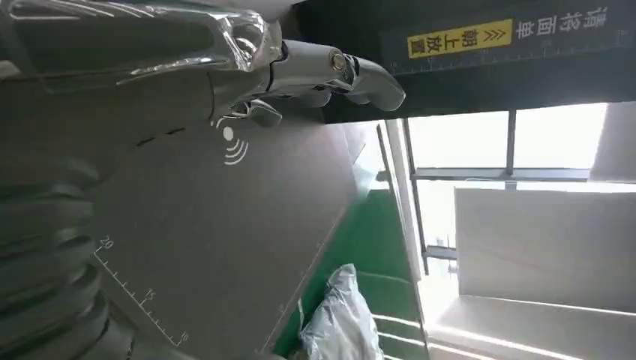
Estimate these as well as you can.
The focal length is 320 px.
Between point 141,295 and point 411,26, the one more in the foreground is point 141,295.
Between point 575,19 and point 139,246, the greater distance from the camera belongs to point 575,19.
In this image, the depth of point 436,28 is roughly 31.2 cm.
